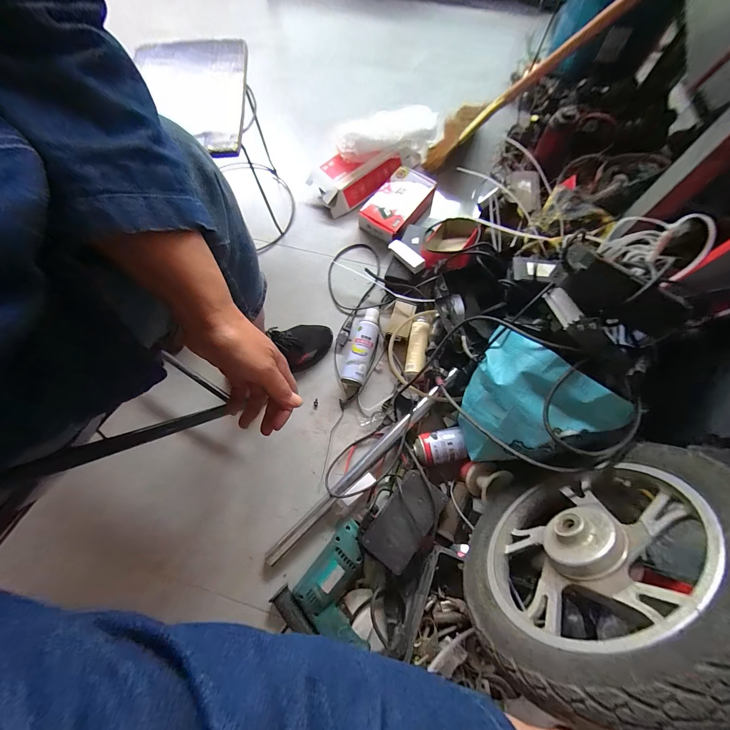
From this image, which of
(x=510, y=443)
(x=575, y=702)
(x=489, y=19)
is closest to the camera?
(x=575, y=702)

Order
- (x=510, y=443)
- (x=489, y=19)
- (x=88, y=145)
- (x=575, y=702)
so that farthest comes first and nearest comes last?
(x=489, y=19), (x=510, y=443), (x=575, y=702), (x=88, y=145)

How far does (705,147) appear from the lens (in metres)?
0.51

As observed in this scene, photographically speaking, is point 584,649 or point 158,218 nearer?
point 158,218

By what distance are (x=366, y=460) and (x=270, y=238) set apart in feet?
2.04

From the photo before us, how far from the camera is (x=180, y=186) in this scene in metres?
0.24

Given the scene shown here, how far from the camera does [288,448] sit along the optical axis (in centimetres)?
69.8

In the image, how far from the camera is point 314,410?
2.348ft

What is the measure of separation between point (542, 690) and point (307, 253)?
876 mm

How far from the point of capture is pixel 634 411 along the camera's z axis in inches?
18.21

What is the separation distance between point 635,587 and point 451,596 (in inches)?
11.60

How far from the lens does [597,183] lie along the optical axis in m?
0.88

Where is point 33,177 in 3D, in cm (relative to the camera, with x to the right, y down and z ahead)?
(-17.1, -9.7, 16.3)

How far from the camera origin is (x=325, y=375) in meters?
0.73

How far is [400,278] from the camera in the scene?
0.75 metres

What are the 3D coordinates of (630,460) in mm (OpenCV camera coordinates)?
(373, 135, 441)

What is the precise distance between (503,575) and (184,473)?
0.63 metres

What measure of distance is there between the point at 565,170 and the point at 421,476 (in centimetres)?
85.2

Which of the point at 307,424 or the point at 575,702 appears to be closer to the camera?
the point at 575,702

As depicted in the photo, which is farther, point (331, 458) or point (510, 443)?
point (331, 458)

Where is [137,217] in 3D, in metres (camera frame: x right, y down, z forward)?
(-0.155, -0.101, 0.214)

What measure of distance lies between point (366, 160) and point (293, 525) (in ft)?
2.85

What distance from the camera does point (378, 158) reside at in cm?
82.5
